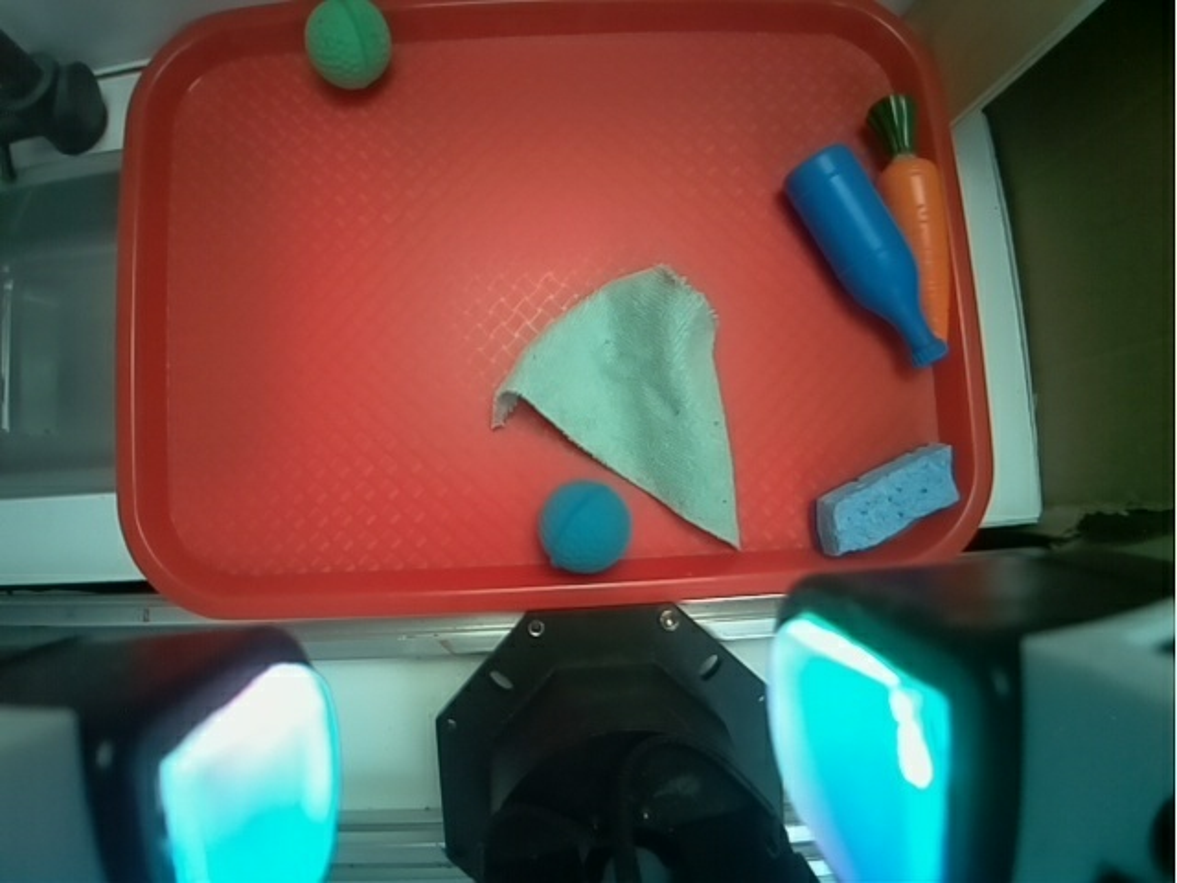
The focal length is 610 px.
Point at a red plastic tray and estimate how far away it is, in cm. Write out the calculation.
Location: (368, 368)
Edges: (118, 309), (975, 309)
Size in the image = 975 − 118 = 857 px
Real size ≈ 40.0 cm
Depth = focal length × real size / size in the image = 610 × 40.0 / 857 = 28.5 cm
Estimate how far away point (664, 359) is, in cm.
27.3
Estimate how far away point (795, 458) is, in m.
0.286
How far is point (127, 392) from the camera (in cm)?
26.4
